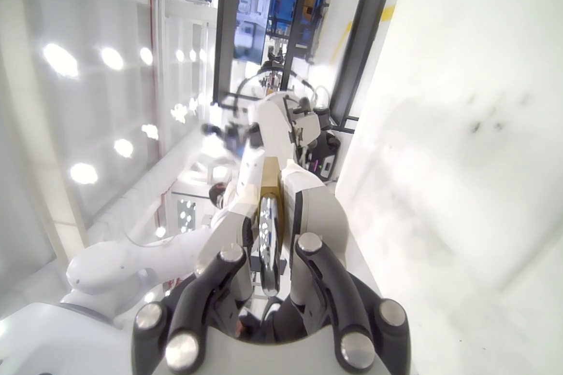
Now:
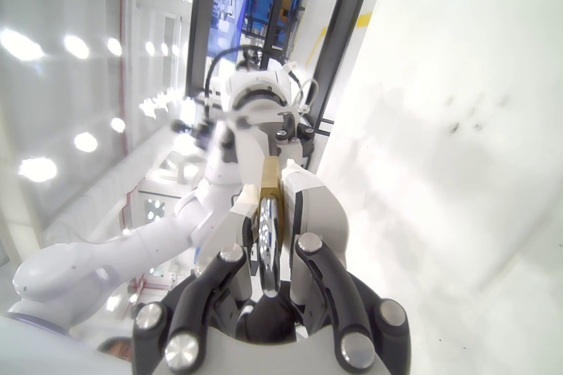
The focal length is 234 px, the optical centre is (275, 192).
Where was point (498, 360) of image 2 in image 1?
[516, 360]
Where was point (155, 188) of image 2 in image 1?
[187, 189]
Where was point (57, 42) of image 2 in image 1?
[94, 55]
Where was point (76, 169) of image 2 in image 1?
[115, 172]
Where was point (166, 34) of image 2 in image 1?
[194, 40]
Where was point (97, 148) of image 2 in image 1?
[133, 153]
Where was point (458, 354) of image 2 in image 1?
[478, 354]
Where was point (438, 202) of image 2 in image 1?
[460, 203]
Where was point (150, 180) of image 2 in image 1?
[181, 181]
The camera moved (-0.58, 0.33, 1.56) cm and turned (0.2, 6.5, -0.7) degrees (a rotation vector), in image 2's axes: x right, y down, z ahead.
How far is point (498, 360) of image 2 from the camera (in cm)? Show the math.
Same point in image 1: (516, 360)
Lens distortion: too large to triangulate
Estimated depth ≈ 15.3 cm
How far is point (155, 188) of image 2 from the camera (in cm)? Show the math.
Same point in image 1: (187, 189)
Lens distortion: small
With the camera's turn undone = (187, 189) rotated by (-0.2, -6.5, 0.7) degrees = (155, 188)
Disparity in x = 155 - 155 = 0 px, too small to triangulate
Estimated depth ≈ 541.9 cm
